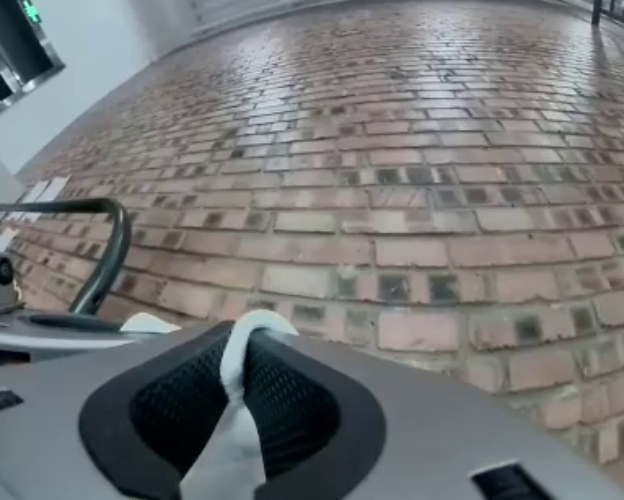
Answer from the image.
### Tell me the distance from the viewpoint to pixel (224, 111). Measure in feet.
2.6 ft

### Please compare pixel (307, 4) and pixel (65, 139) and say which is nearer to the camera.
pixel (65, 139)

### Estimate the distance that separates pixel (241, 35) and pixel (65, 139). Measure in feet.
6.7 ft

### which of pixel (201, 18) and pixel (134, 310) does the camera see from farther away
pixel (201, 18)

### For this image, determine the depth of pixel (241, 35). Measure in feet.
6.1 ft

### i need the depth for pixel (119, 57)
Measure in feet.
6.0 ft

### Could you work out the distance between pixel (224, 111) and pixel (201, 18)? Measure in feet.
12.9 ft

